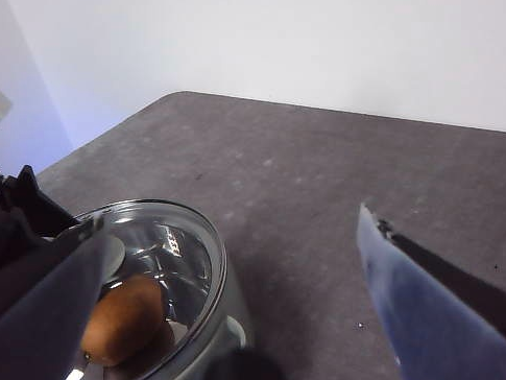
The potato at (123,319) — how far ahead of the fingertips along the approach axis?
227 mm.
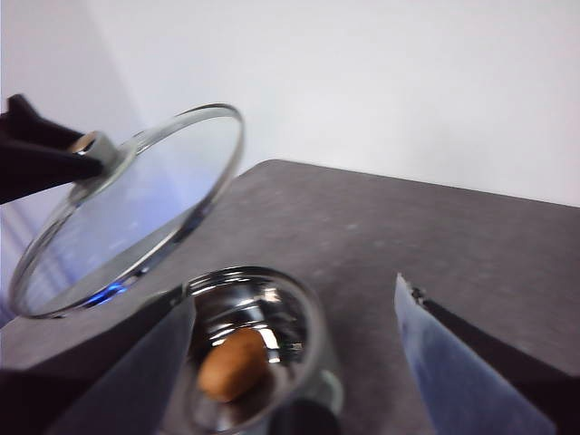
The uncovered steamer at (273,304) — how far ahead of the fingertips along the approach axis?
327 mm.
